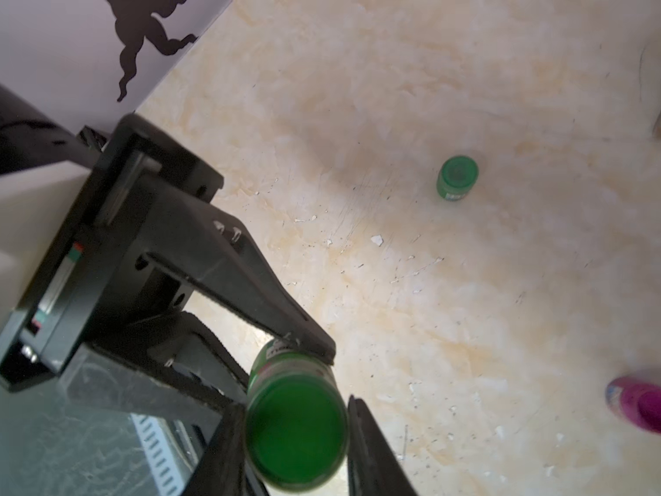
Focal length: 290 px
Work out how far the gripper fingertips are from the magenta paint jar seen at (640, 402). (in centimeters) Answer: About 28.9 cm from the magenta paint jar seen at (640, 402).
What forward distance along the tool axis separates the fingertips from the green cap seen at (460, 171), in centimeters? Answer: 22.6 cm from the fingertips.
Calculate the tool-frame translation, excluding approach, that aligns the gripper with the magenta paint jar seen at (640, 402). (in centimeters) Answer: The in-plane displacement from the gripper axis to the magenta paint jar seen at (640, 402) amounts to 25.6 cm right and 10.2 cm down.
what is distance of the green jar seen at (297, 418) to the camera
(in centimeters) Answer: 8.8 cm.
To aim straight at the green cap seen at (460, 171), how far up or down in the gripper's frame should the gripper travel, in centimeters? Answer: Move 2.6 cm up.
